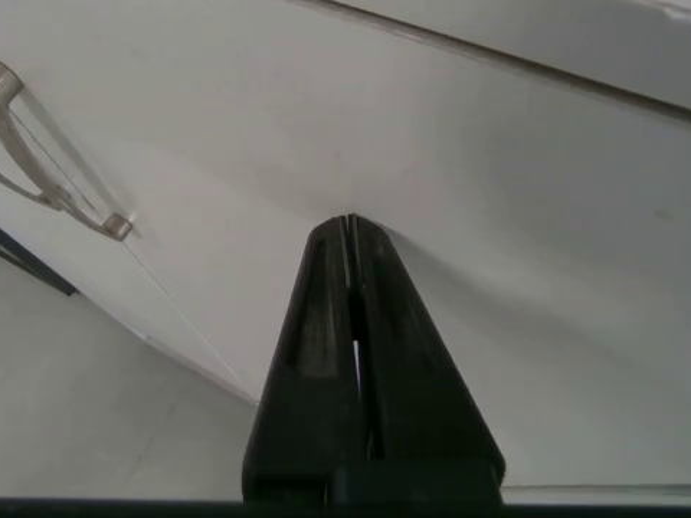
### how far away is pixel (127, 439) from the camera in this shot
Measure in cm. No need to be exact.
88

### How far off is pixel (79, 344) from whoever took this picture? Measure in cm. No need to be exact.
92

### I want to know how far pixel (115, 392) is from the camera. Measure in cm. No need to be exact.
91

